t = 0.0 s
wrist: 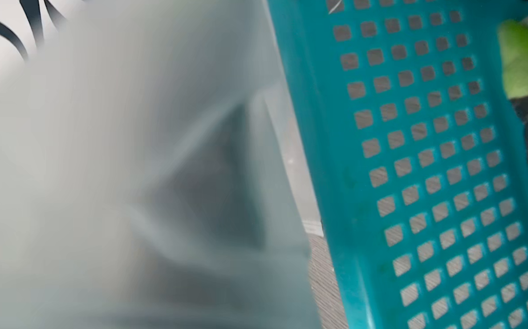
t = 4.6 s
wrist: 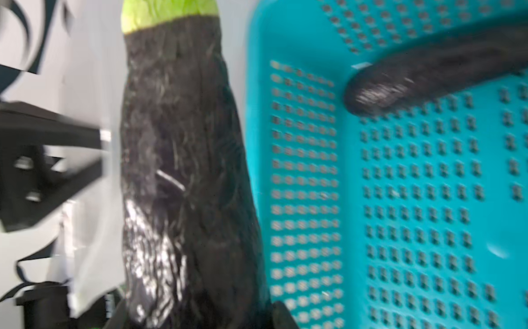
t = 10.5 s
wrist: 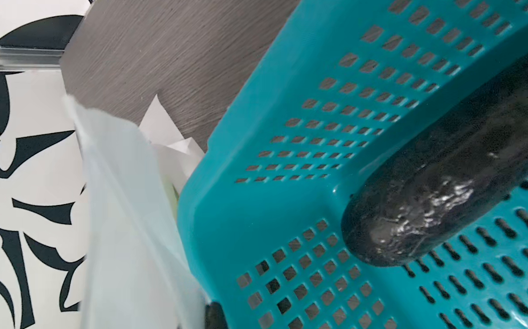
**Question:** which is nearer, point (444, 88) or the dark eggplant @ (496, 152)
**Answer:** The dark eggplant @ (496, 152)

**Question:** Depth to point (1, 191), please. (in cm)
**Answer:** Approximately 47.6 centimetres

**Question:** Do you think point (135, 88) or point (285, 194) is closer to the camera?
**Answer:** Point (285, 194)

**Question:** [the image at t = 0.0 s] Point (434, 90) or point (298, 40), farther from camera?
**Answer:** Point (434, 90)

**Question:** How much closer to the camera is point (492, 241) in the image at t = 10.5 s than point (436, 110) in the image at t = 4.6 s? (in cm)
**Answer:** 7.6 centimetres

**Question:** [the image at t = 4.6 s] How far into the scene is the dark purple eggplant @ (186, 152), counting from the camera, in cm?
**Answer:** Approximately 6.8 centimetres

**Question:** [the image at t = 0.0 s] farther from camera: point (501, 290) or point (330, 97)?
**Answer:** Point (501, 290)

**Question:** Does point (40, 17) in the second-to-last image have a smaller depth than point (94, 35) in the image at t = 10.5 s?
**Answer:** No

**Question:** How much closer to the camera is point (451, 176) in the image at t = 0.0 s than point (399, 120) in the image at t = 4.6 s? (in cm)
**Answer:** 12.4 centimetres

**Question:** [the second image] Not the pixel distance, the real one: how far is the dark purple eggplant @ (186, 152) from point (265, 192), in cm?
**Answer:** Approximately 15.6 centimetres

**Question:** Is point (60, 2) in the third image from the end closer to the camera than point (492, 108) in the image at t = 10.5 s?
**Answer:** No

